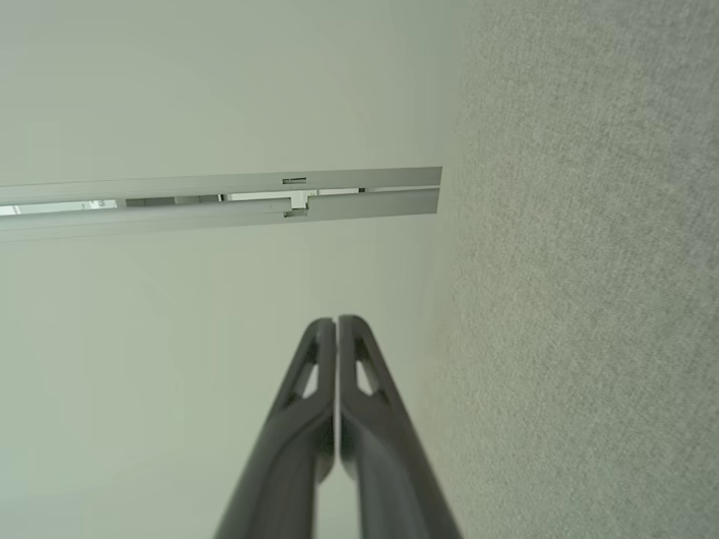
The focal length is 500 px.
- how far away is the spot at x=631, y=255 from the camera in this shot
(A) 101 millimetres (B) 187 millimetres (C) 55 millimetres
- B
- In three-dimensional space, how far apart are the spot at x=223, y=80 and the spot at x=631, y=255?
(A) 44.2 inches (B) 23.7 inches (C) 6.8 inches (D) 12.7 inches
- B
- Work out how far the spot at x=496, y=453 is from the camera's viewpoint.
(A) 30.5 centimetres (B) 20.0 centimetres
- A
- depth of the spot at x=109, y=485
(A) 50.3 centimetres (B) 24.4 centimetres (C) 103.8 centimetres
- C
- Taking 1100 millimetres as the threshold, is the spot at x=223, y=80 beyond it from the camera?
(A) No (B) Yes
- A
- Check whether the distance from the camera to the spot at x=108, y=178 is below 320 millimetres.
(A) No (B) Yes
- A
